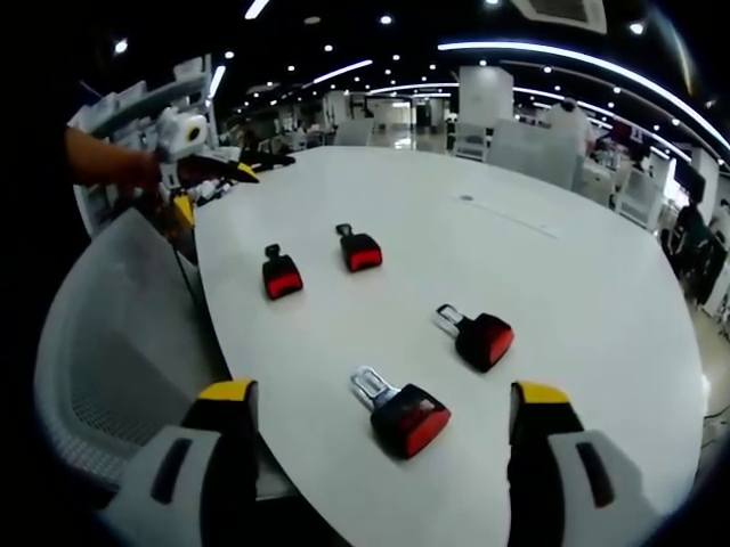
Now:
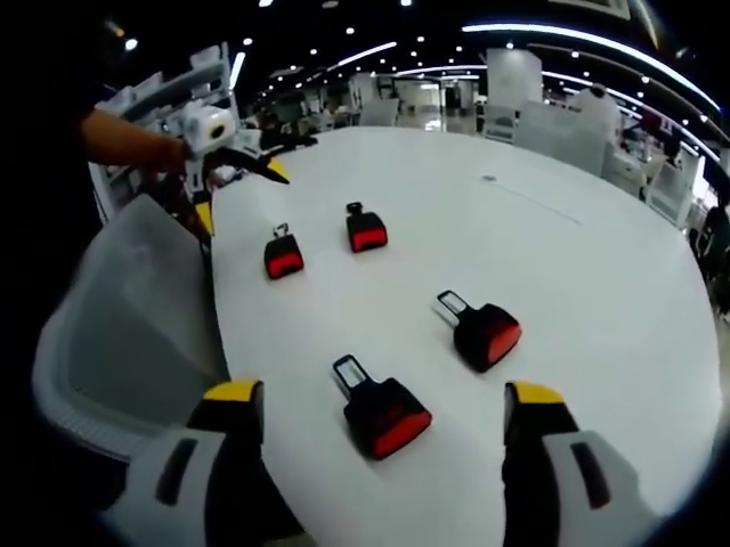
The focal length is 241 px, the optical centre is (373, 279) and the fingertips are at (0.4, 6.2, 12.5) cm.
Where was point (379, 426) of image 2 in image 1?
[408, 426]
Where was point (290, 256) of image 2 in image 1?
[289, 277]
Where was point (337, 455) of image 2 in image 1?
[366, 460]
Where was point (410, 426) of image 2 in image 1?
[433, 424]
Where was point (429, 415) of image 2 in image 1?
[448, 412]
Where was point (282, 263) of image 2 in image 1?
[282, 284]
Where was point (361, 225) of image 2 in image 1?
[356, 245]
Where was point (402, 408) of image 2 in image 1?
[424, 409]
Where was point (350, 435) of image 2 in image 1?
[377, 440]
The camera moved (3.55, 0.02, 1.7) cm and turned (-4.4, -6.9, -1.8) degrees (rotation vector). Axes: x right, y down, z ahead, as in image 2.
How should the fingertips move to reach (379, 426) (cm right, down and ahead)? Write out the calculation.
Match in image 1: (408, 426)
Lens distortion: large, but it has little effect on this depth
With the camera's turn undone = (408, 426) rotated by (4.4, 6.9, 1.8) degrees = (432, 406)
Shift in x = 432 − 379 = 53 px
Pixels from centre = 432 − 373 = 59 px
Depth = (focal length × move right − pixels from centre × move ahead) / shift = (241 × 3.55 − 59 × 1.7) / 53 = (855.55 − 100.3) / 53 = 755.25 / 53 = 14.2 cm
Right of the camera ≈ 0.5 cm
Down from the camera ≈ 9.9 cm
Offset = (right, down, depth) − fingertips = (0.5, 9.9, 14.2) − (0.4, 6.2, 12.5) = (0.1, 3.7, 1.7) cm
If I closed now, would that point be between the fingertips? no
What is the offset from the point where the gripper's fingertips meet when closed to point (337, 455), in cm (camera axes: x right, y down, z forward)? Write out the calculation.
Match in image 1: (366, 460)
Lens distortion: too large to triangulate
Estimated depth ≈ 14.2 cm
Right of the camera ≈ -2.7 cm
Down from the camera ≈ 13.0 cm
Offset = (right, down, depth) − fingertips = (-2.7, 13.0, 14.2) − (0.4, 6.2, 12.5) = (-3.1, 6.8, 1.7) cm
If I closed now, would that point be between the fingertips? no
